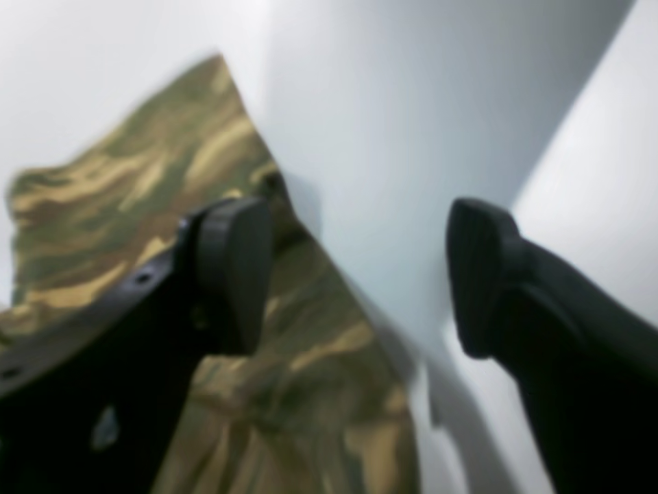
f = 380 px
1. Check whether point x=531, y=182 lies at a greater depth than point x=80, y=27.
Nope
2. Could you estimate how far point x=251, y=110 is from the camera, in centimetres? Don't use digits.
Twenty-one centimetres
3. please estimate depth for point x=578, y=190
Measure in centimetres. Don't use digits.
Fifteen centimetres
